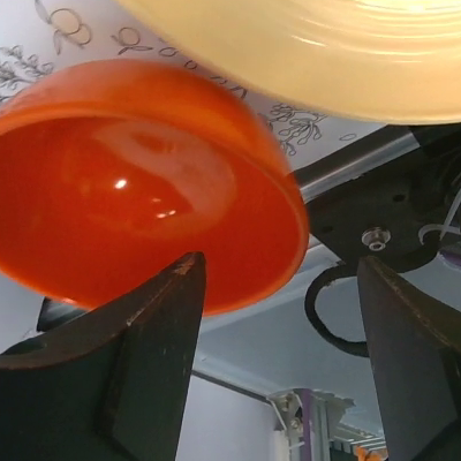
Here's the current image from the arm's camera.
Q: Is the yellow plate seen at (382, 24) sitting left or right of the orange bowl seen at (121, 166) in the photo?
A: right
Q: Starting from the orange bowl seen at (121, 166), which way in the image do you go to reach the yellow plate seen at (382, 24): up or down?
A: up
